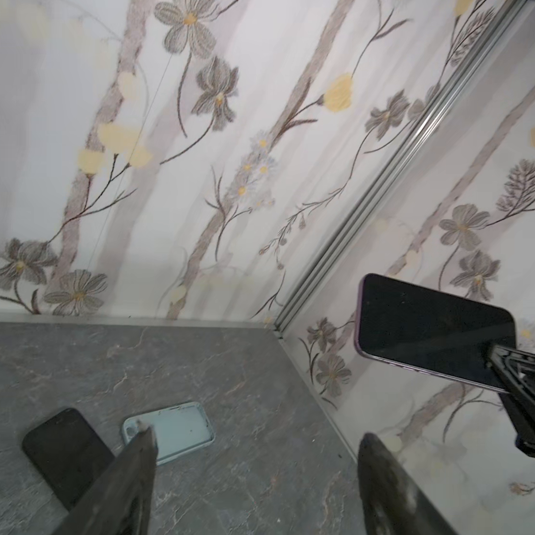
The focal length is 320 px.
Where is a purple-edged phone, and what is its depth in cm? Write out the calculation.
Position in the image: (424, 330)
Edge pixels: (357, 312), (488, 347)
Apparent size = √((488 - 357)² + (347 - 312)²) = 136 px
Actual size ≈ 11.7 cm
Distance = focal length × actual size / apparent size = 320 × 11.7 / 136 = 27.5 cm
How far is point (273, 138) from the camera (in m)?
0.635
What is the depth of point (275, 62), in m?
0.548
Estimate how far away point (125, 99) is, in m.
0.466
